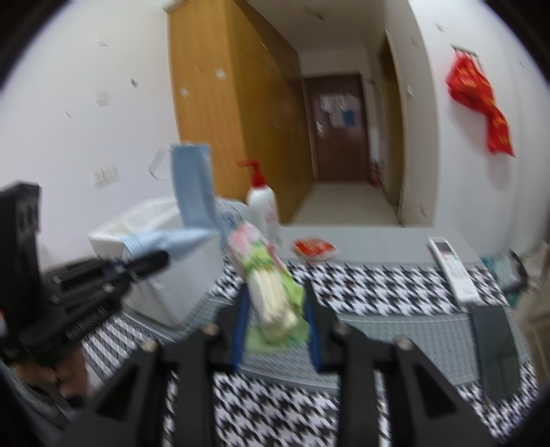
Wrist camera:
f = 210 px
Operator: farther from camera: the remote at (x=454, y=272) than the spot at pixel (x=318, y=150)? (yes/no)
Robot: no
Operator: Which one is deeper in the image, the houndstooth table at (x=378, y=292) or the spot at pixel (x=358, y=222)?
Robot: the spot at pixel (x=358, y=222)
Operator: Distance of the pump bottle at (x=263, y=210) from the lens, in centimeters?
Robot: 37.6 cm
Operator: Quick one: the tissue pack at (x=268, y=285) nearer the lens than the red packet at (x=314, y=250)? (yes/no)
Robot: yes
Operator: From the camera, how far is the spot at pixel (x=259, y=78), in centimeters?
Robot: 149.7 cm
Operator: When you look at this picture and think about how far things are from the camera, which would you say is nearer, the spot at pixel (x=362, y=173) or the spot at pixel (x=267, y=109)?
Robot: the spot at pixel (x=267, y=109)
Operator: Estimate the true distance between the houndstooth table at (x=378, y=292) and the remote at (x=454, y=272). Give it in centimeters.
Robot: 14.9 cm
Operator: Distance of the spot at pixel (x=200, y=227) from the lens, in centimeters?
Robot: 20.2 cm
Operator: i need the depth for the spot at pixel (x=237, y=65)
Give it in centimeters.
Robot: 115.5 cm
